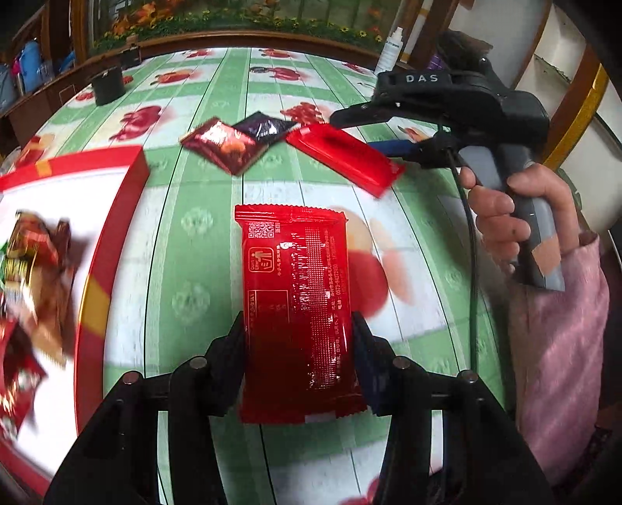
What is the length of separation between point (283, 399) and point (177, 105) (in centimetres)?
32.8

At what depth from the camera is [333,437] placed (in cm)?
10.0

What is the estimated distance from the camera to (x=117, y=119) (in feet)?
0.68

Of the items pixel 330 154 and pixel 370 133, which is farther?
pixel 370 133

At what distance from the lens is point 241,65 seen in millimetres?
349

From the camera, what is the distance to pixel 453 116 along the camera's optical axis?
0.12 meters

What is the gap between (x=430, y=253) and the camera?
18.2 cm

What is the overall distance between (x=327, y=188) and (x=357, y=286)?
8.8 centimetres

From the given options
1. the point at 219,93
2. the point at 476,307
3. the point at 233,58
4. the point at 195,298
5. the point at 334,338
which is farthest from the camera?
the point at 233,58

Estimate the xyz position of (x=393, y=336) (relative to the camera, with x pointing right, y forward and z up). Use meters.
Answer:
(0.060, 0.138, -0.052)

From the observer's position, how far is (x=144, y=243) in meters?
0.14

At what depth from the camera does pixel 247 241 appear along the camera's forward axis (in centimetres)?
11.1

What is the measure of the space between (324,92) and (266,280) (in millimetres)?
353

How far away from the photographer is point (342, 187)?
0.653ft

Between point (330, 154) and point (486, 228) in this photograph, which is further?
point (330, 154)

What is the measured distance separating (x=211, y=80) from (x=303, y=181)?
0.28 meters

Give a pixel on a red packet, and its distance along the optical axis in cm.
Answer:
(296, 295), 10.8 cm

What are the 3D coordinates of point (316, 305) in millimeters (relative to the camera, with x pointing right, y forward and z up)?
(8, 108, -23)
